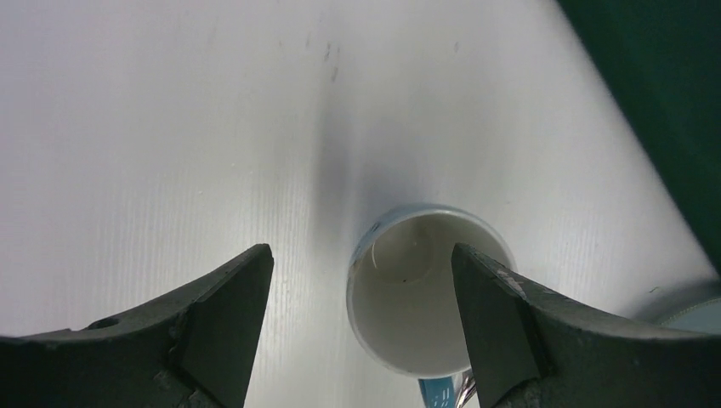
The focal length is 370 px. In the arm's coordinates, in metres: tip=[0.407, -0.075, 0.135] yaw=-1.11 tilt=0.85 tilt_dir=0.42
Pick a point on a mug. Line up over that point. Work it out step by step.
Mug: at (404, 316)
Going straight down, the gripper lands at: (356, 225)
Offset right in the picture ≈ 0.030 m
Offset up in the picture ≈ -0.055 m
Picture right, in the arm's axes = (cos(yaw), sin(yaw)) = (cos(-1.11), sin(-1.11)) = (0.445, -0.896)
Picture up, in the arm's axes = (-sin(yaw), cos(yaw)) = (0.896, 0.445)
Move = offset right × picture right + offset up × picture up = 0.030 × (0.445, -0.896) + (-0.055) × (0.896, 0.445) = (-0.036, -0.051) m
Goal = tip + move = (0.407, -0.075) + (-0.036, -0.051) = (0.371, -0.126) m
Distance to move = √((-0.036)² + (-0.051)²) = 0.062 m
Lined up already (within 0.02 m)? 0.062 ≥ 0.02, so no
